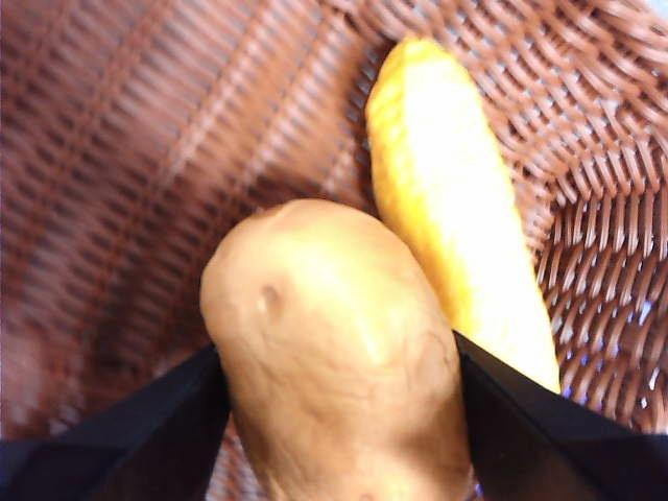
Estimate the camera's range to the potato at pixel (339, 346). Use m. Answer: 0.089 metres
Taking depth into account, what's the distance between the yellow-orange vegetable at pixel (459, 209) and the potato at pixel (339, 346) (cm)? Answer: 7.1 centimetres
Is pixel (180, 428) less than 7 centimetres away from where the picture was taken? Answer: no
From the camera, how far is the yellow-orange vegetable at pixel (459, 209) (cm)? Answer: 14.2 centimetres
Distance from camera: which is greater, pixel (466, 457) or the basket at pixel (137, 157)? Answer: the basket at pixel (137, 157)
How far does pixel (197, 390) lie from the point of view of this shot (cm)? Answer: 10.1 centimetres
